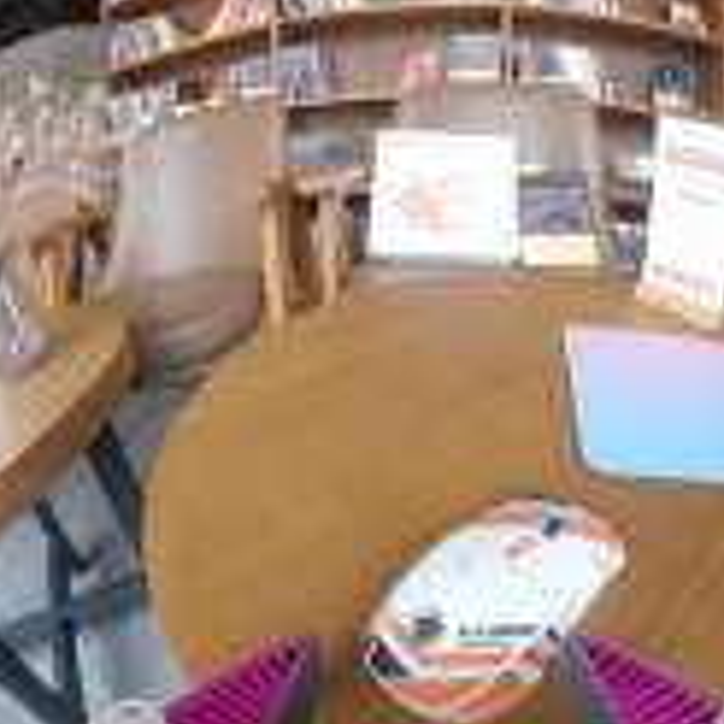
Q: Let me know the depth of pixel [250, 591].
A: Looks like 224 mm.
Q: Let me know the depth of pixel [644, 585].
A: Looks like 196 mm.
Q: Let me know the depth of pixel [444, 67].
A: Looks like 1866 mm.
